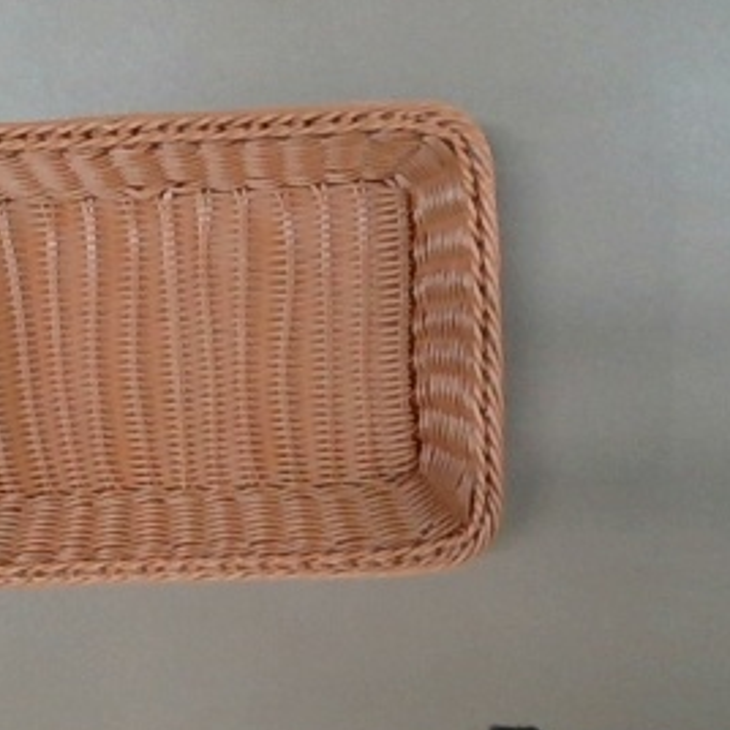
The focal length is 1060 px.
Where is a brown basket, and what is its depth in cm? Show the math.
Position in the image: (153, 344)
Edge pixels: (156, 118), (178, 575)
Size in pixels = √((178 − 156)² + (575 − 118)²) = 458 px
True size ≈ 24.2 cm
Distance from the camera = focal length × true size ÷ size in pixels = 1060 × 24.2 ÷ 458 = 56.0 cm
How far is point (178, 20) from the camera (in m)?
0.58
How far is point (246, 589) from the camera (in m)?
0.64
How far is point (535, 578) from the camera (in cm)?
63.0
